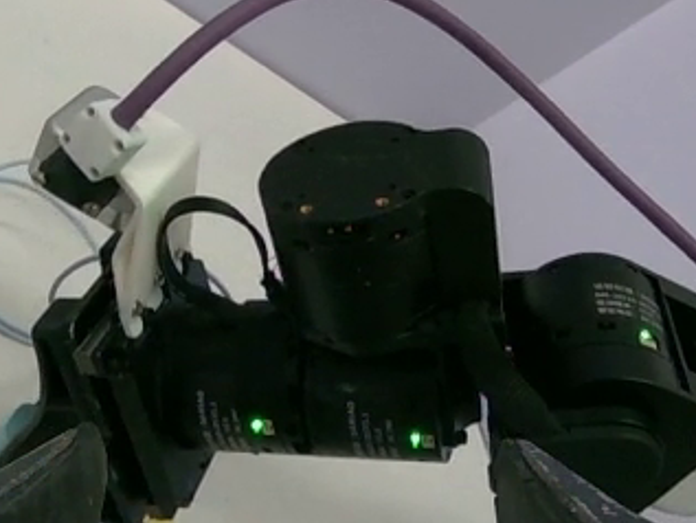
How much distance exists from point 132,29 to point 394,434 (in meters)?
0.568

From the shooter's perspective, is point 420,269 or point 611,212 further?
point 611,212

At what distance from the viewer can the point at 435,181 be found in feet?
0.815

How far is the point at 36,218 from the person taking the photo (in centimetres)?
55.0

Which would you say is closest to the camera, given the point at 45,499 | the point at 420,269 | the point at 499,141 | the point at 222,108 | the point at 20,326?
the point at 45,499

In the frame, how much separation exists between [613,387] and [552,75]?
0.869 meters

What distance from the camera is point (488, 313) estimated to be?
27.6 centimetres

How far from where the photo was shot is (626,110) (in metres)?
1.017

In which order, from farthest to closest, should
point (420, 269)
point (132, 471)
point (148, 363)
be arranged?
point (132, 471) > point (148, 363) > point (420, 269)

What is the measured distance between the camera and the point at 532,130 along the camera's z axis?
1.087 metres

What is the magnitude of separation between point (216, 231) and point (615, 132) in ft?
1.753

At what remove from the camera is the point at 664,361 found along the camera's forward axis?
276 mm

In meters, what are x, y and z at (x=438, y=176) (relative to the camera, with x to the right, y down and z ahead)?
(0.025, -0.023, 0.249)

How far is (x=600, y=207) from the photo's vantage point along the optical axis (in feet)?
3.294

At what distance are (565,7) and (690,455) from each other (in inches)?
31.00

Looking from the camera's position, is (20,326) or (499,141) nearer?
(20,326)

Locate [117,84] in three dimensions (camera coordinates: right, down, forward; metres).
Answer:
(-0.184, -0.139, 0.698)

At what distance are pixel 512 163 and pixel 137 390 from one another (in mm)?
856

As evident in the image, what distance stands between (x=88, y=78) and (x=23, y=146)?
0.117m

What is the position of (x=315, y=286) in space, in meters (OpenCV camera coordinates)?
(-0.010, 0.008, 0.262)

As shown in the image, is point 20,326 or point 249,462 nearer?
point 20,326

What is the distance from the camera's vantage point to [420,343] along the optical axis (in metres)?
0.276

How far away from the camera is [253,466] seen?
0.597 metres
